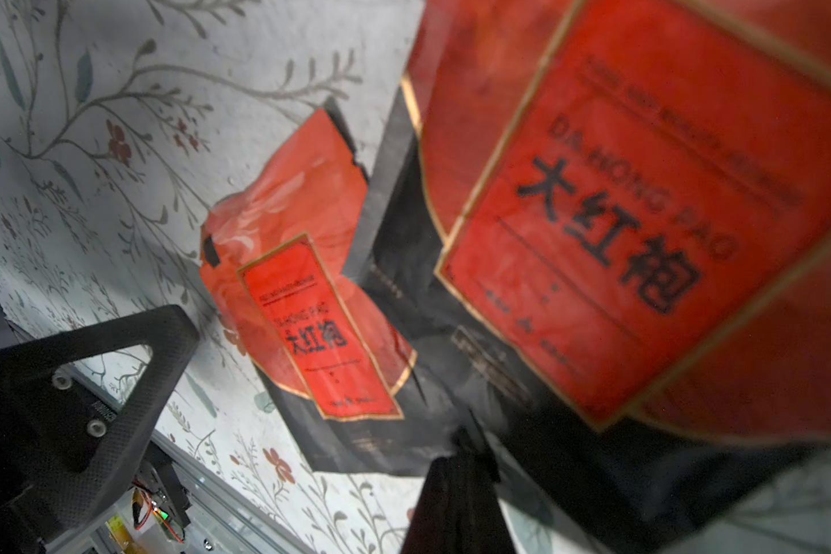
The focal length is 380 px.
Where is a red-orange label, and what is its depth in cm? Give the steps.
Location: (290, 285)
Opposite edges: (272, 252), (361, 417)
Size in pixels = √((361 − 272)² + (417 − 252)²) = 187 px
Real size ≈ 5.0 cm
Depth = focal length × real size ÷ size in pixels = 380 × 5.0 ÷ 187 = 10.2 cm
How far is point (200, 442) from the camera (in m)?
0.217
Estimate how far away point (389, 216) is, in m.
0.078
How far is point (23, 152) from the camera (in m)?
0.196
